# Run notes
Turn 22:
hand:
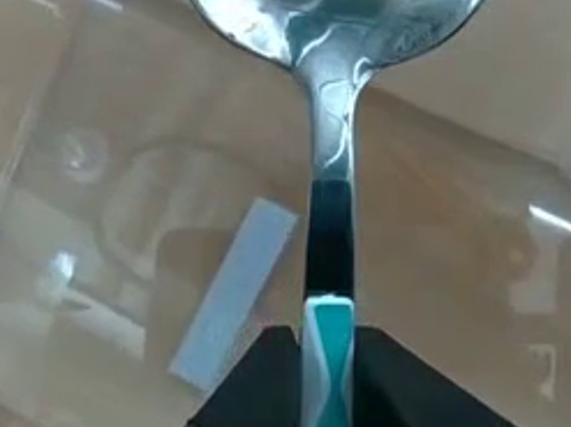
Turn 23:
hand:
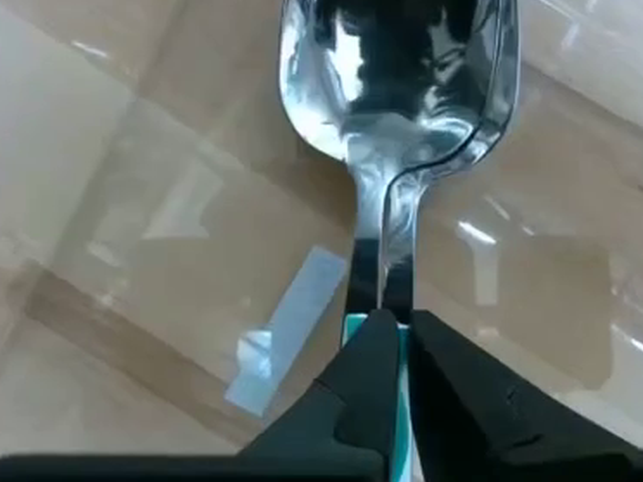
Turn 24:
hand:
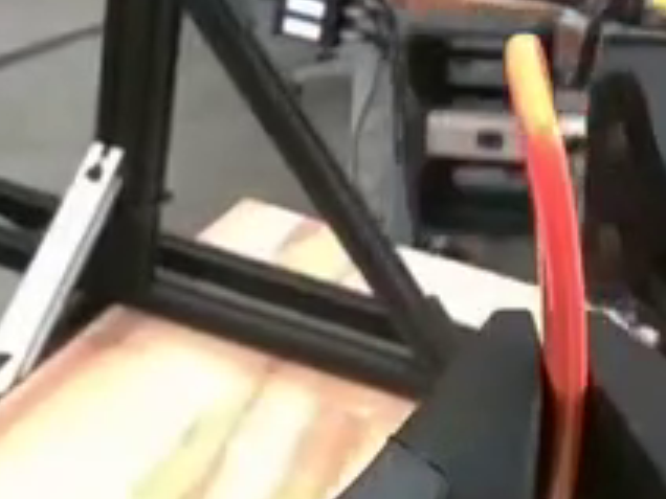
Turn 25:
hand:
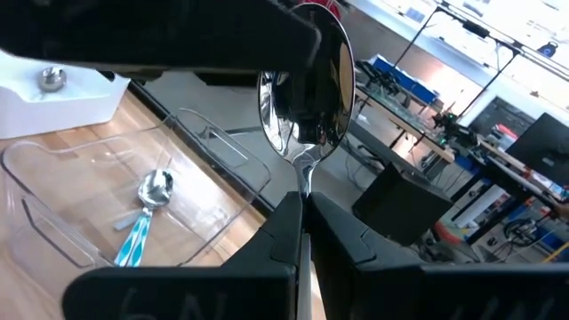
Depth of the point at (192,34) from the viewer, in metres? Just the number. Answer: 0.077
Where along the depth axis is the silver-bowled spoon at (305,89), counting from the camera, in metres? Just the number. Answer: 0.116
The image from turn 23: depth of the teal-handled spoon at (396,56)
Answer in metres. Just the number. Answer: 0.101
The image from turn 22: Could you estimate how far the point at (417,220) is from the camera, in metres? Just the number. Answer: 0.148
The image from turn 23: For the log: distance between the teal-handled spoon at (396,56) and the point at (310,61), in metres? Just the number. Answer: 0.016
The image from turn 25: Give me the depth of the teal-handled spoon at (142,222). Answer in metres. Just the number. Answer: 0.345
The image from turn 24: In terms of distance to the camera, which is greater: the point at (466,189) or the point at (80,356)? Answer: point at (80,356)
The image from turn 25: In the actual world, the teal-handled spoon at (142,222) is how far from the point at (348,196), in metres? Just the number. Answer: 2.559
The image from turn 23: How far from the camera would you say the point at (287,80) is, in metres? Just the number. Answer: 0.103
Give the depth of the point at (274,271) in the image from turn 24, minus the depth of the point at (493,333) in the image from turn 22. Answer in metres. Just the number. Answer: 0.549
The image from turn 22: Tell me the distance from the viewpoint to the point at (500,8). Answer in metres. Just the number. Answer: 0.144
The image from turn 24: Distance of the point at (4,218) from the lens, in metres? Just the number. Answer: 0.738
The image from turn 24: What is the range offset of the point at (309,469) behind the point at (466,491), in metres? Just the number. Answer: 0.503
